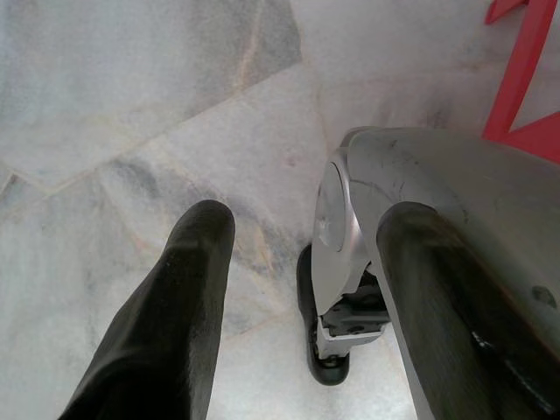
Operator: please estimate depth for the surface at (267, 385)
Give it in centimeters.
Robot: 55.2 centimeters
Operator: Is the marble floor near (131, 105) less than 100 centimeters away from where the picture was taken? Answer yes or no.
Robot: Yes
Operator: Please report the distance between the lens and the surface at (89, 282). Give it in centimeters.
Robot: 55.4 centimeters
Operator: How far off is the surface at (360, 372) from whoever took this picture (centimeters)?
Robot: 55.2 centimeters
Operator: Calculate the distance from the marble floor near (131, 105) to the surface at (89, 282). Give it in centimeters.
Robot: 28.4 centimeters
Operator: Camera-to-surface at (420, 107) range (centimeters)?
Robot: 54.4 centimeters
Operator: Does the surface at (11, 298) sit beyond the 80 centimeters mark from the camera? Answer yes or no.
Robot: No
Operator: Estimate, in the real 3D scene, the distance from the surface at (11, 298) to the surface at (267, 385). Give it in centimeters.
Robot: 42.3 centimeters
